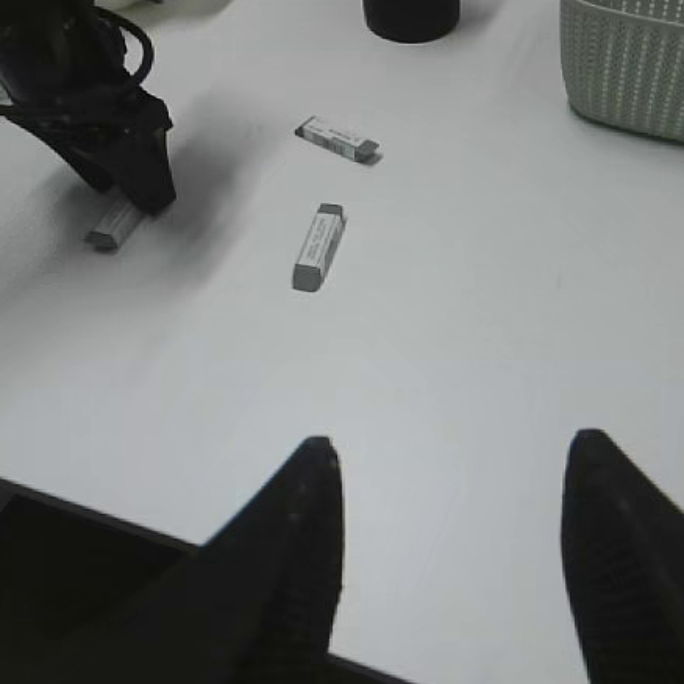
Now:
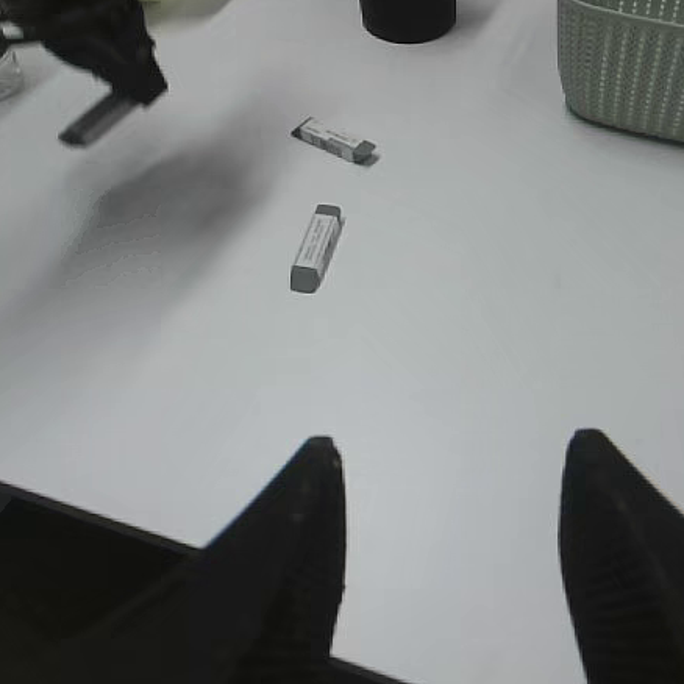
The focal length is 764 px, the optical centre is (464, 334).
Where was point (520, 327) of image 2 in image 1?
[523, 326]
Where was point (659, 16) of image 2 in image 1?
[662, 16]
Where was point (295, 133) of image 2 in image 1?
[298, 132]
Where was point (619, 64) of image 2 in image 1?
[622, 64]
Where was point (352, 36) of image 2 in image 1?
[354, 36]
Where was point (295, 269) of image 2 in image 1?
[298, 268]
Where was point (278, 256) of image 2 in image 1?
[280, 255]
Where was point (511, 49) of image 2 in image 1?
[514, 48]
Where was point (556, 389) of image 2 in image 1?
[558, 389]
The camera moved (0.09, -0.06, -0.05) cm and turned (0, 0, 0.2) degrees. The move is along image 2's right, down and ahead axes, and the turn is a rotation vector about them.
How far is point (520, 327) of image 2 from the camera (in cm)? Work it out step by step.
Match in image 1: (523, 326)
Lens distortion: small
With the camera's turn undone = (523, 326) rotated by (0, 0, -0.2) degrees = (523, 326)
Disparity in x = 523 - 520 = 3 px, too small to triangulate
Depth by eye ~ 42.0 cm
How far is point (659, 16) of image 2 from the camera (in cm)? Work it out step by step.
Match in image 1: (662, 16)
Lens distortion: small
With the camera's turn undone = (662, 16) rotated by (0, 0, -0.2) degrees = (661, 15)
Disparity in x = 661 - 659 = 2 px, too small to triangulate
Depth by eye ~ 59.0 cm
